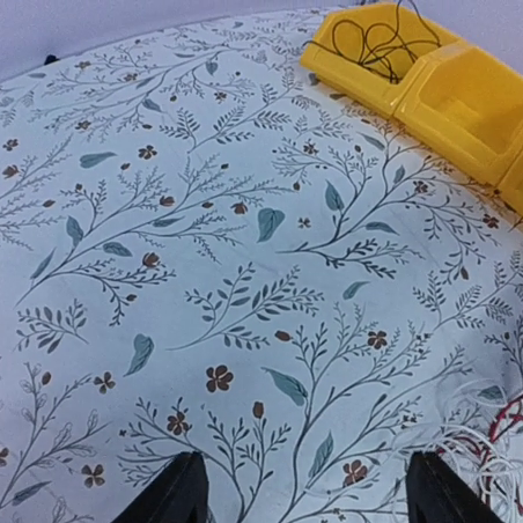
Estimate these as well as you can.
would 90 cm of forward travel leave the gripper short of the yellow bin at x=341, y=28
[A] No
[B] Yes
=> A
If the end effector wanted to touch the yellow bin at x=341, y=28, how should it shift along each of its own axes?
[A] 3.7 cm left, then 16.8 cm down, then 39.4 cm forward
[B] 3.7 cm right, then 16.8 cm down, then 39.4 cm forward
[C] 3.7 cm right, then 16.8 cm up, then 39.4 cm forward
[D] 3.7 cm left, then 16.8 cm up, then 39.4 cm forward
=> C
